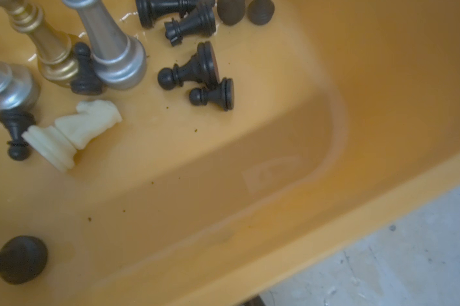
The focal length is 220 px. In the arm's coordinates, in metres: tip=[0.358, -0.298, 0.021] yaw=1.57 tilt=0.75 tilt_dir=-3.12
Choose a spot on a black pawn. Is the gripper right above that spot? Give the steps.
Black pawn: pixel (18, 263)
Going straight down, the gripper lands at: (205, 294)
Error right in the image ≈ -0.084 m
Error up in the image ≈ 0.013 m
Image right, in the arm's axes = (cos(yaw), sin(yaw)) = (cos(1.57), sin(1.57)) = (0.001, 1.000)
Image up, in the arm's axes = (-sin(yaw), cos(yaw)) = (-1.000, 0.001)
Move = error right × image right + error up × image up = -0.084 × (0.001, 1.000) + 0.013 × (-1.000, 0.001) = (-0.013, -0.084) m
New position = tip + move = (0.358, -0.298) + (-0.013, -0.084) = (0.345, -0.382) m
Length of the move = √((-0.013)² + (-0.084)²) = 0.085 m
Lined up (within 0.02 m)? 0.085 ≥ 0.02, so no
